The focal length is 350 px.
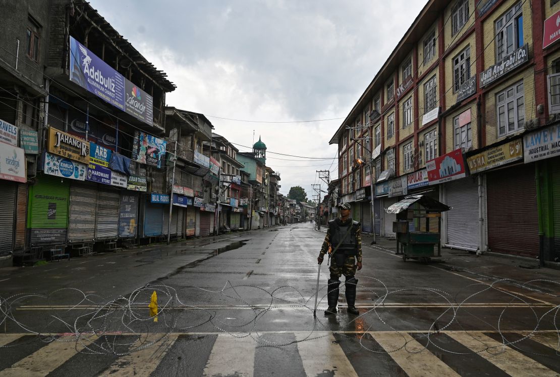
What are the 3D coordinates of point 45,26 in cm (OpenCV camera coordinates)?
(-1015, -700, 1529)

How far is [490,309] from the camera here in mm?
6914

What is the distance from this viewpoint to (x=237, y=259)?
589 inches

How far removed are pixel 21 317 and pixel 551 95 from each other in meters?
17.1

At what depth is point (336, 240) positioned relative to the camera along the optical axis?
6730 mm

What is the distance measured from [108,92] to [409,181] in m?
20.4

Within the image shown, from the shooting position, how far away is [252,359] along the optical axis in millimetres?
4289

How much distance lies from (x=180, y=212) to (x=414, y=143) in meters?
20.4

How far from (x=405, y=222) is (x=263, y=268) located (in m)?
6.06

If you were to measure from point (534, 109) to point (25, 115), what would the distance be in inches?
803

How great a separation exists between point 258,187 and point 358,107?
36.2 m

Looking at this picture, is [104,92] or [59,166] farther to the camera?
[104,92]

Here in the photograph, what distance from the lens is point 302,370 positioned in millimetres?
3977

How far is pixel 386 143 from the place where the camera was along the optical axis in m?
33.0

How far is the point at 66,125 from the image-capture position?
58.2ft

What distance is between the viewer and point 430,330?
18.0 feet

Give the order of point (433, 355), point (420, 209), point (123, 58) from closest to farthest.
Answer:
point (433, 355) → point (420, 209) → point (123, 58)

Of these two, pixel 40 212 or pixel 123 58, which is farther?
pixel 123 58

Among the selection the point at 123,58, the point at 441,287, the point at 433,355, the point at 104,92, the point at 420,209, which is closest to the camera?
the point at 433,355

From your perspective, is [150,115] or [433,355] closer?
[433,355]

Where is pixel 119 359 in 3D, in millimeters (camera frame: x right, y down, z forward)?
(-1948, 2074, 4301)

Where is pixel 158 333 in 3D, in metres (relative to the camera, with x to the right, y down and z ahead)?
(-1.79, 2.15, 5.23)

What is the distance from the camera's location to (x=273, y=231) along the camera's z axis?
54.0 meters
